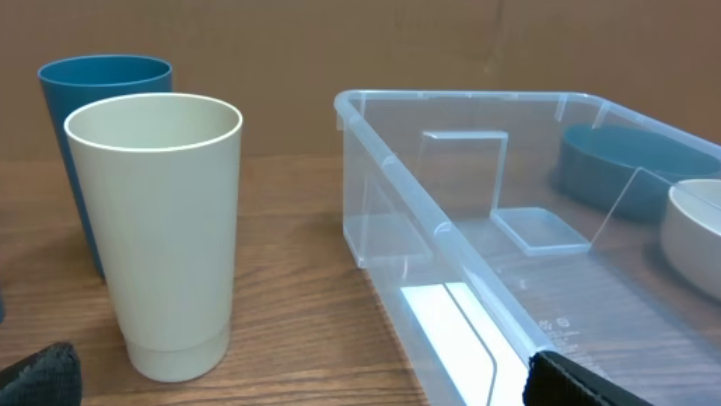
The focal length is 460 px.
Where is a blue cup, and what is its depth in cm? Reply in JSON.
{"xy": [76, 87], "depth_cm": 28.7}
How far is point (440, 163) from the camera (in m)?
0.451
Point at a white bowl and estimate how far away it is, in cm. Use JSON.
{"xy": [707, 223], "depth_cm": 34.3}
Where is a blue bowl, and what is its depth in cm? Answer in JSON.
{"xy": [605, 150], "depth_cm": 43.4}
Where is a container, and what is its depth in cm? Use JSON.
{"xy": [511, 259], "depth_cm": 42.9}
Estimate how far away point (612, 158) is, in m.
0.428
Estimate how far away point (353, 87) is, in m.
0.595
